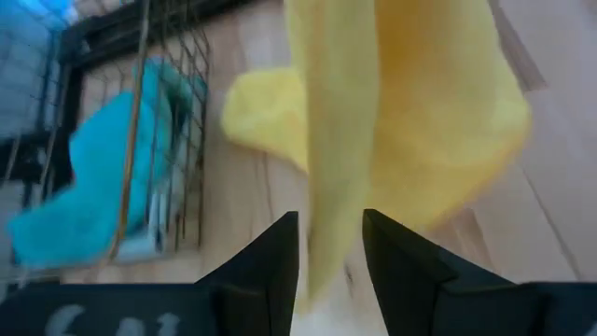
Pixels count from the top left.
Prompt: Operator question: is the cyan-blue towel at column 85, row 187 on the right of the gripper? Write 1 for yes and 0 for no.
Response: 0

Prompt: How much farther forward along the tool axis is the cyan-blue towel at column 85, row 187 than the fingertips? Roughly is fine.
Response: Approx. 13cm.

